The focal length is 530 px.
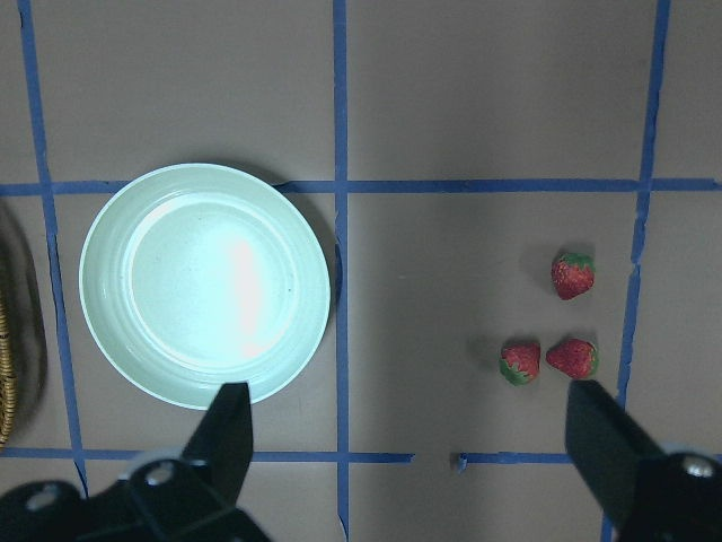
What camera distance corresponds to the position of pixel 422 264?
16.82 inches

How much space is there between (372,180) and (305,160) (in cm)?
5.5

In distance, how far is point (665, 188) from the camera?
41.1 cm

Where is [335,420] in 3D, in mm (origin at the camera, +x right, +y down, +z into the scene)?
(-30, 132, 457)

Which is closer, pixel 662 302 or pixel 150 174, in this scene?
pixel 150 174

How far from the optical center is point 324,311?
0.42 metres

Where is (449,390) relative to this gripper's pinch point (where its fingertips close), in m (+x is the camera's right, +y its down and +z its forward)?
(0.056, 0.065, 0.290)

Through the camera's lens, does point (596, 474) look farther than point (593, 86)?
No

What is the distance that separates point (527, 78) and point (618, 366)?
0.25 meters

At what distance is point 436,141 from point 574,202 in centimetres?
11.9

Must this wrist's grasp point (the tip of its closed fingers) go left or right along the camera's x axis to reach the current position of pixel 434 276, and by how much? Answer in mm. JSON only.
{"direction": "right", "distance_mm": 41}

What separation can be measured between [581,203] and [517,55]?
0.12m

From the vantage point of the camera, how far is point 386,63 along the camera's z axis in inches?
15.58

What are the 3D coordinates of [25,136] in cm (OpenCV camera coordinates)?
(-27.1, -10.4, 41.3)

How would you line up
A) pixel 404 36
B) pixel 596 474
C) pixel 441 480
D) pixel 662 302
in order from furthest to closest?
pixel 441 480
pixel 662 302
pixel 404 36
pixel 596 474

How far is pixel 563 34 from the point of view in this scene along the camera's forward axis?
0.39 m

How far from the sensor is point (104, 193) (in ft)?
1.38

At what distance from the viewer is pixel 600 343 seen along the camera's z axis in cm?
43.8

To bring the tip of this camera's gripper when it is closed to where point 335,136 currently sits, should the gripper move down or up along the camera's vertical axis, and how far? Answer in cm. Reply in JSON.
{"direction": "up", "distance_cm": 14.1}

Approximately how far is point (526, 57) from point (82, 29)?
333 mm

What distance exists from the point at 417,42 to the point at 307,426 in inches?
12.80

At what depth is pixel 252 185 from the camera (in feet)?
1.30

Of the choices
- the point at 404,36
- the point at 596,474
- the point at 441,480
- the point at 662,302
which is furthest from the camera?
the point at 441,480

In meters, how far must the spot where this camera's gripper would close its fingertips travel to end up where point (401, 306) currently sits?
0.28

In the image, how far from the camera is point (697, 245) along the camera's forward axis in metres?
0.42

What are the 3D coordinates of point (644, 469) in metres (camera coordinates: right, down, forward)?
(0.055, 0.040, 0.106)

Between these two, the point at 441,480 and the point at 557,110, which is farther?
the point at 441,480
